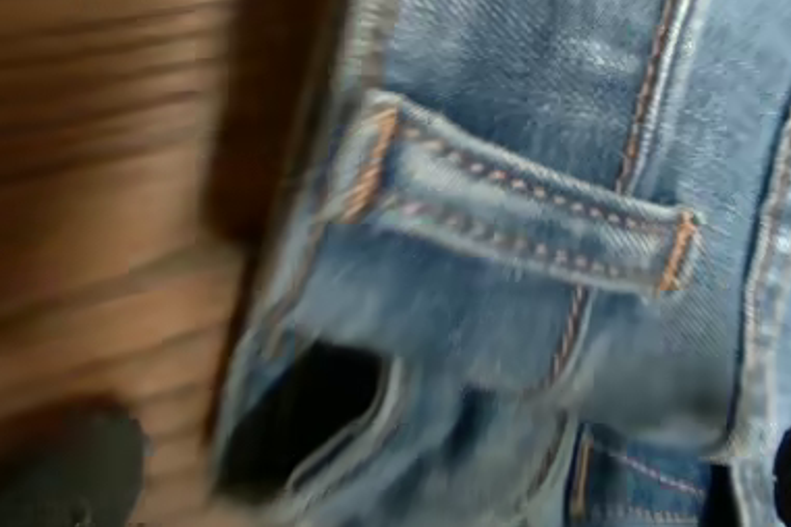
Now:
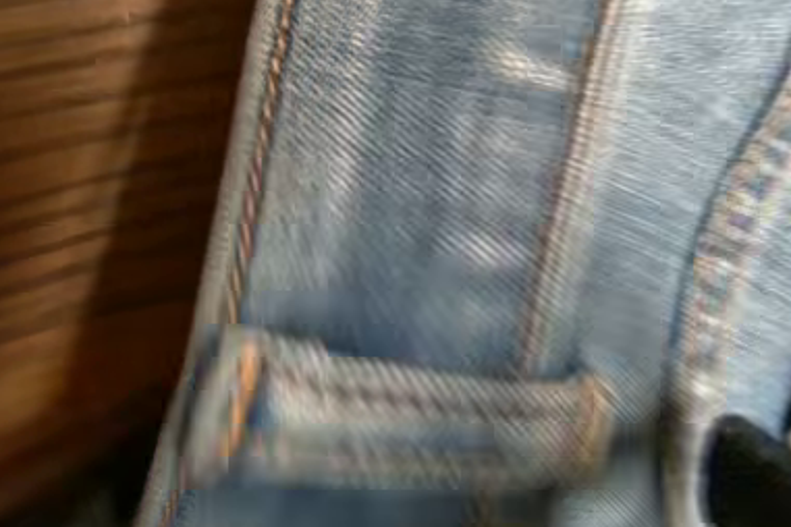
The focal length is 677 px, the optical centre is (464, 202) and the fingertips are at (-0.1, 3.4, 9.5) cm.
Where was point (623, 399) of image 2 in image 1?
[712, 237]
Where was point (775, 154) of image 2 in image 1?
out of view
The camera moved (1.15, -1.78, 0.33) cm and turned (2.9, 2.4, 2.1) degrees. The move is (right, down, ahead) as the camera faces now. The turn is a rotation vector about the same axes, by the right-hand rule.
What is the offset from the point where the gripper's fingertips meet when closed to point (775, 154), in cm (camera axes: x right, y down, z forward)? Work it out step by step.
In image 1: out of view, so can't triangulate
Depth by eye ~ 10.9 cm
Right of the camera = (x - centre x) * depth / focal length = (775 - 464) * 10.9 / 677 = 5.0 cm
Down from the camera = (y - centre y) * depth / focal length = (154 - 202) * 10.9 / 677 = -0.8 cm
From the fingertips = (right, down, depth) - fingertips = (5.0, -0.8, 10.9) - (-0.1, 3.4, 9.5) = (5.1, -4.2, 1.4) cm
Between the fingers? no
